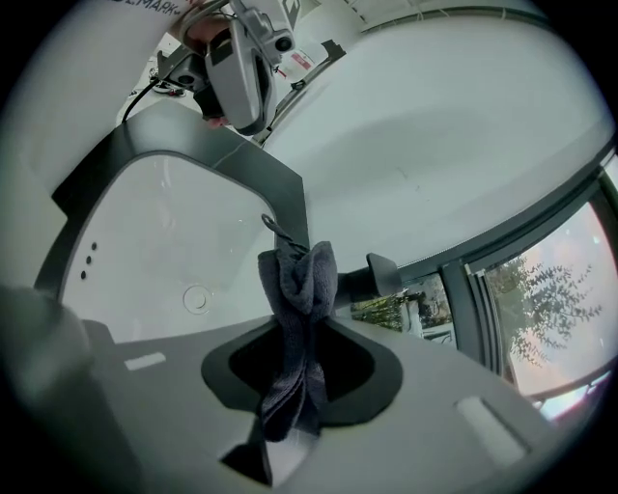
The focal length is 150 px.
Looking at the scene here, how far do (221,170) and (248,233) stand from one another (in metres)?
0.149

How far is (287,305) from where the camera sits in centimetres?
9.1

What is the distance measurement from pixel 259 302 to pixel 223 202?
0.197 m

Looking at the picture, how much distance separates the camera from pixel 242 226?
26.7 centimetres

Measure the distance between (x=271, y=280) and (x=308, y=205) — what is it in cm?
40.6

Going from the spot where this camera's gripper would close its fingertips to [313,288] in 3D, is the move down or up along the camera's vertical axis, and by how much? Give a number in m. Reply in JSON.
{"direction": "up", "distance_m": 0.022}

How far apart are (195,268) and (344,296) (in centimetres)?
21.3

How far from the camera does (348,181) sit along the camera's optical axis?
1.259 ft

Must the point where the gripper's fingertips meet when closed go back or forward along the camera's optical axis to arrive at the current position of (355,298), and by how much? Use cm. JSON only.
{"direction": "forward", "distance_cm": 6.8}

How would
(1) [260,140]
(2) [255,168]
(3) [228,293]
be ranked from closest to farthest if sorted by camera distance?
1. (3) [228,293]
2. (2) [255,168]
3. (1) [260,140]

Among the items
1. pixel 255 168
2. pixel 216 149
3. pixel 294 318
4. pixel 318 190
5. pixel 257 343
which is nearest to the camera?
pixel 257 343

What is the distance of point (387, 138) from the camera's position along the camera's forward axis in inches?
12.70

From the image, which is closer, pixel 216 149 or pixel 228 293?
pixel 228 293

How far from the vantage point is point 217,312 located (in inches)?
7.24

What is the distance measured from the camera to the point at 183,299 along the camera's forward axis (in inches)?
6.14

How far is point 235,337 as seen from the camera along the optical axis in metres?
0.064

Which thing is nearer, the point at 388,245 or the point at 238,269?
the point at 238,269

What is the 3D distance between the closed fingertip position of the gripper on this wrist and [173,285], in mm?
179

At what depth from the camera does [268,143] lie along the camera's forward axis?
142.7cm

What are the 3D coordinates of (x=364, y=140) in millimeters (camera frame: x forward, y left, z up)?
(385, -183, 322)

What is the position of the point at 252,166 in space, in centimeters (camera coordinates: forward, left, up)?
(33.1, 13.6, 19.3)

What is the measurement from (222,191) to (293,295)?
0.263 meters

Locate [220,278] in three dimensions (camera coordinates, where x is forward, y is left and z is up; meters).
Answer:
(0.206, 0.134, -0.056)

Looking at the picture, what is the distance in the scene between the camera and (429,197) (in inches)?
8.60

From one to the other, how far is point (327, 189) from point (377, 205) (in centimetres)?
18.3

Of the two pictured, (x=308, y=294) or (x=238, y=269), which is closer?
(x=308, y=294)

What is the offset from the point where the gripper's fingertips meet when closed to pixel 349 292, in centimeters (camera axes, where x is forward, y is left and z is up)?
(7.3, -6.2, -1.2)
